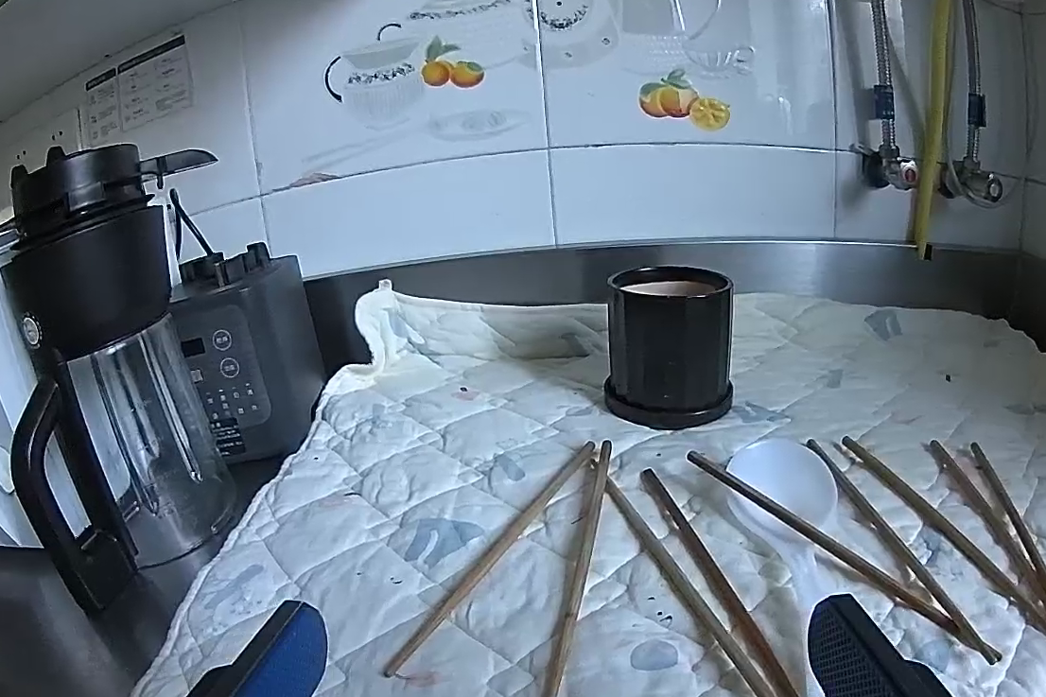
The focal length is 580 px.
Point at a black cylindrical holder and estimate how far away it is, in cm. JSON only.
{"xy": [671, 315], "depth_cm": 43.0}
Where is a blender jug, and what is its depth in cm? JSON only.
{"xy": [88, 271], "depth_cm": 26.6}
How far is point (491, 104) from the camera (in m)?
0.541
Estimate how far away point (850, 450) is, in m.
0.411
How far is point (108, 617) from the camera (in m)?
0.307
